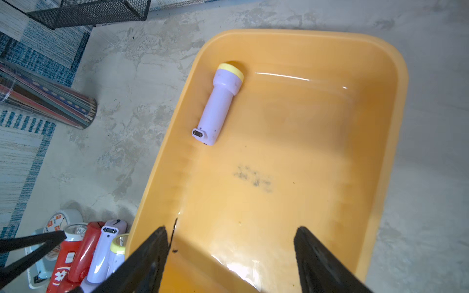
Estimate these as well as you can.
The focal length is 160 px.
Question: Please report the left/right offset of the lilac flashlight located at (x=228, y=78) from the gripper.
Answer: Left by 0.7 centimetres

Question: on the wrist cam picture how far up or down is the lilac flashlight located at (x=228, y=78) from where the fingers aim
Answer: Up by 6.0 centimetres

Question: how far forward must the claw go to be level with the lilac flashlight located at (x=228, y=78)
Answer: 21.1 centimetres

